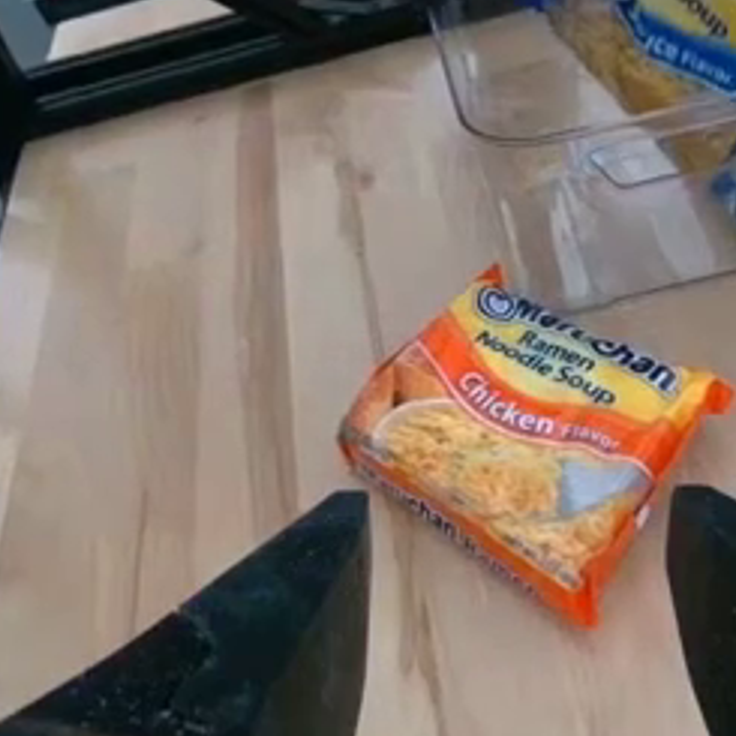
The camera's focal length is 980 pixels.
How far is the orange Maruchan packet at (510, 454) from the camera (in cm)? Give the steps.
Physical size ≈ 10.1 cm
Edge pixels: (458, 539), (586, 332)
Size in the image = √((586 − 458)² + (539 − 332)²) = 243 px
Depth = focal length × physical size / size in the image = 980 × 10.1 / 243 = 40.7 cm
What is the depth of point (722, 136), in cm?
39.5
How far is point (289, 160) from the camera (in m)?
0.601
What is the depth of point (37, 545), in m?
0.431
